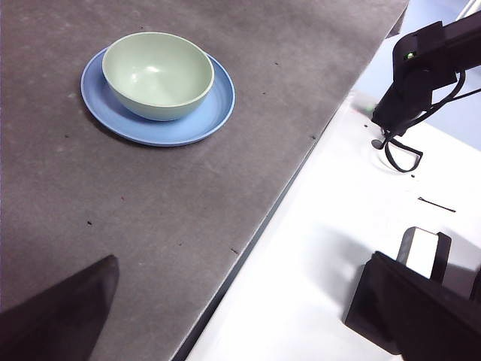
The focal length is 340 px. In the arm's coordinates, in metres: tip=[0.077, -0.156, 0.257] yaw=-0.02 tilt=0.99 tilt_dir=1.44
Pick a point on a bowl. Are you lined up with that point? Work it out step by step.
Bowl: pixel (158, 73)
Spot straight below the gripper: below the image
Gap right in the image ~ -0.093 m
Gap up in the image ~ 0.361 m
Image right, in the arm's axes = (cos(yaw), sin(yaw)) = (cos(-0.02), sin(-0.02)) = (1.000, -0.020)
Image up, in the arm's axes = (-sin(yaw), cos(yaw)) = (0.020, 1.000)
Move = gap right * image right + gap up * image up = -0.093 * (1.000, -0.020) + 0.361 * (0.020, 1.000) = (-0.086, 0.363) m
New position = tip + move = (0.077, -0.156) + (-0.086, 0.363) = (-0.009, 0.207) m
Length of the move = sqrt((-0.086)**2 + 0.363**2) = 0.373 m
Lined up (within 0.02 m)? 0.373 >= 0.02, so no
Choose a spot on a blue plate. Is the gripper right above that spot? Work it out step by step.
Blue plate: pixel (189, 129)
Spot straight below the gripper: below the image
Gap right in the image ~ -0.041 m
Gap up in the image ~ 0.276 m
Image right, in the arm's axes = (cos(yaw), sin(yaw)) = (cos(-0.02), sin(-0.02)) = (1.000, -0.020)
Image up, in the arm's axes = (-sin(yaw), cos(yaw)) = (0.020, 1.000)
Move = gap right * image right + gap up * image up = -0.041 * (1.000, -0.020) + 0.276 * (0.020, 1.000) = (-0.035, 0.277) m
New position = tip + move = (0.077, -0.156) + (-0.035, 0.277) = (0.042, 0.121) m
Length of the move = sqrt((-0.035)**2 + 0.277**2) = 0.279 m
Lined up (within 0.02 m)? 0.279 >= 0.02, so no
